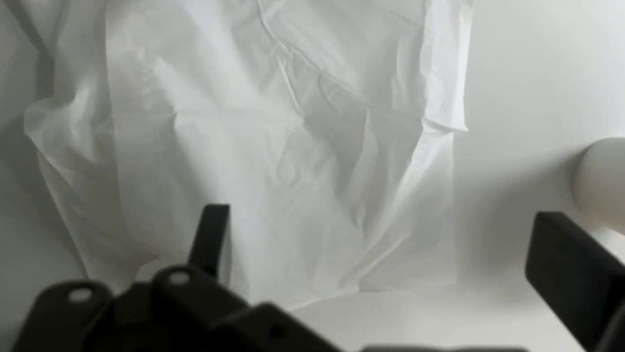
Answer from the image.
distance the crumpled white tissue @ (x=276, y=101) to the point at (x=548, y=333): 26.2 centimetres
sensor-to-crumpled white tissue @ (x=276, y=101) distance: 27.6 centimetres
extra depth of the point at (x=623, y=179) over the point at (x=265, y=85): 7.1 centimetres
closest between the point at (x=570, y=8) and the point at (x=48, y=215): The point at (x=48, y=215)
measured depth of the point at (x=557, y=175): 38.0 centimetres
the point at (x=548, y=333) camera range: 39.8 centimetres
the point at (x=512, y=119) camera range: 36.3 centimetres
